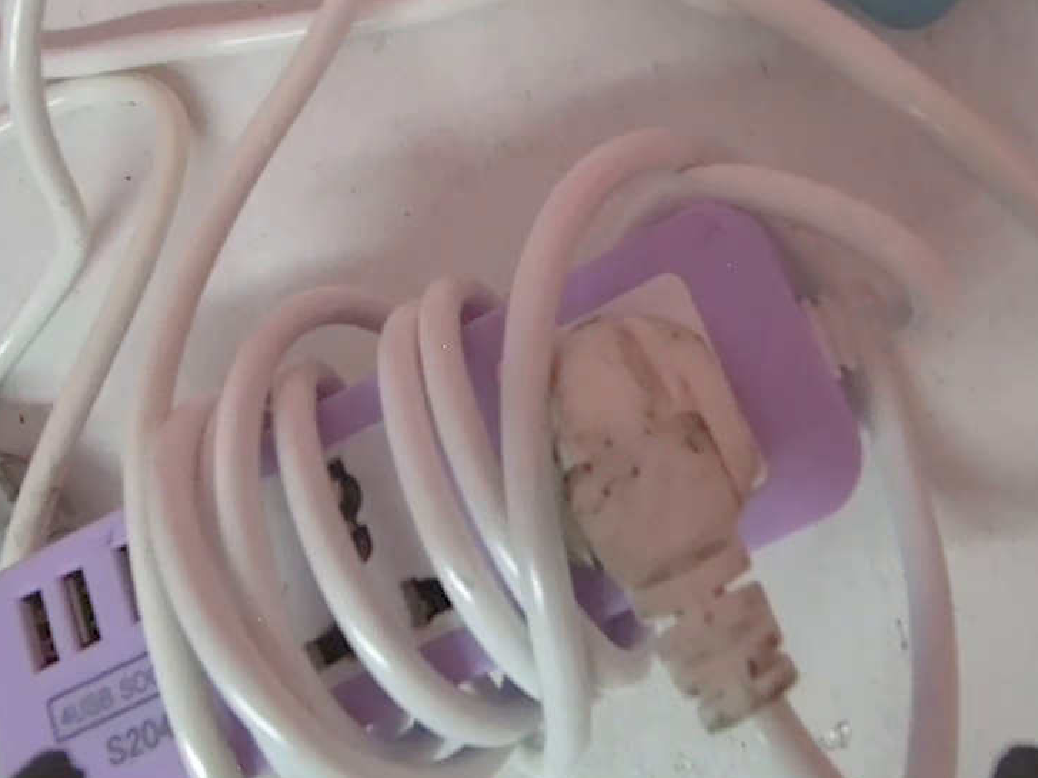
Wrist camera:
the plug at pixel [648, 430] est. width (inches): 0.9
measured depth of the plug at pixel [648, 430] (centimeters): 12.5
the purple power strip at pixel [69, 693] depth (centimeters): 17.4
